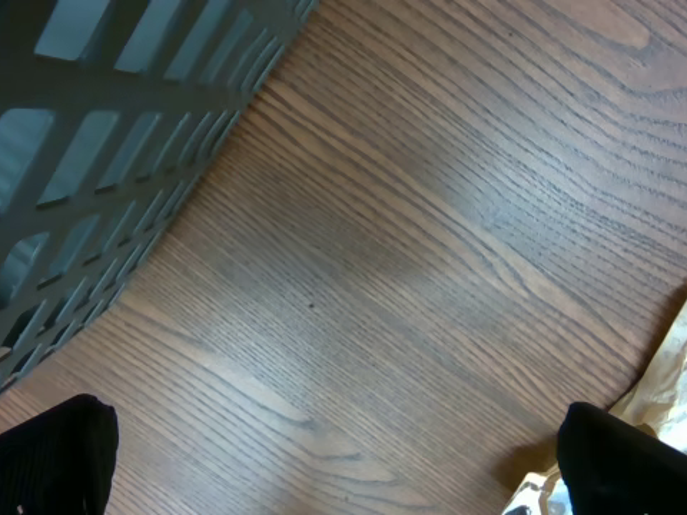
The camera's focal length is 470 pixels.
Query: How far is the spot at (584, 271) from where the picture was taken? A rough figure will do.
Result: 260 millimeters
Query: Tell me if the spot at (195, 211) is nearer to the camera than 200 millimeters.
Result: no
Query: I want the depth gap: how far behind the spot at (536, 55) is the spot at (352, 406)? A rough figure will do.
Result: 61 millimeters
Query: How far back from the lens is the spot at (149, 411)? A rough figure will do.
Result: 320 millimeters
Query: Is the spot at (182, 248) out past 150 millimeters from the camera?
Result: yes
Query: Depth reading at the spot at (525, 451)? A rough figure will do.
Result: 290 millimeters
Query: What is the distance between the spot at (584, 271) and the spot at (195, 211), measured point to point? A rough figure will do.
Result: 227 millimeters
